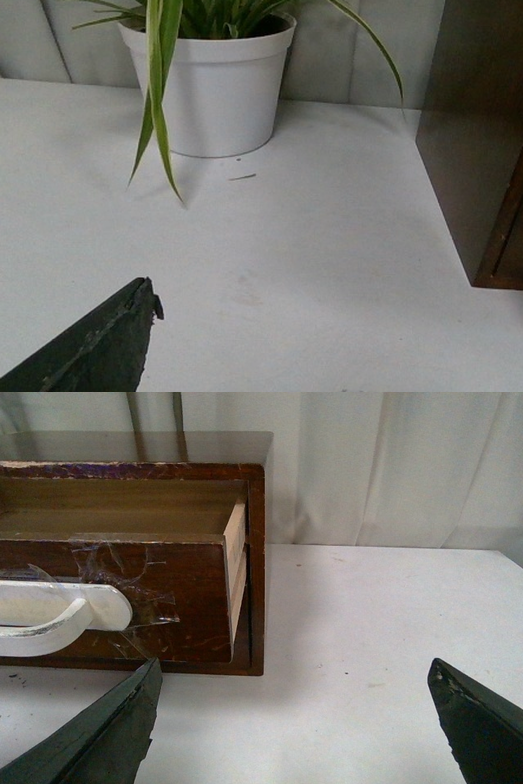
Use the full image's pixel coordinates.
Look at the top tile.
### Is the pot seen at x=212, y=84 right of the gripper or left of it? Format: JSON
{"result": "left"}

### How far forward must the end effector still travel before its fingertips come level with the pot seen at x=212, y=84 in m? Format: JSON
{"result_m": 0.366}

